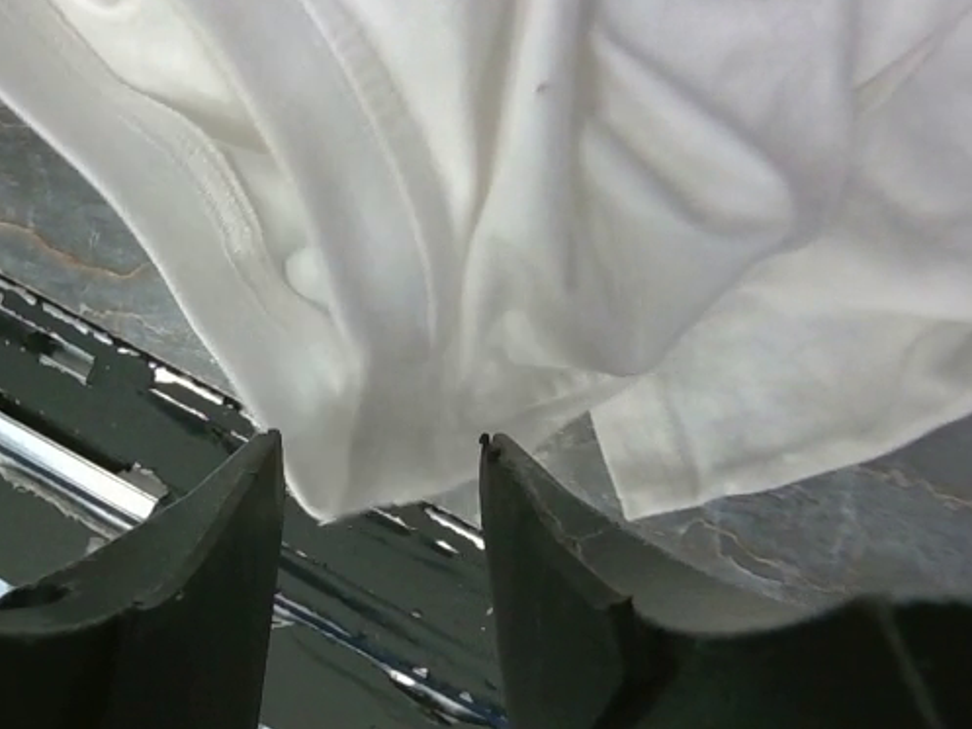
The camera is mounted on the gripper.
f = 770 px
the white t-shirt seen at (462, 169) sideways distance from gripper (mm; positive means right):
14
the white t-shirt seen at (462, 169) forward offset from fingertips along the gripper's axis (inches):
1.2
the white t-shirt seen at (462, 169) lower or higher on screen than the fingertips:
higher
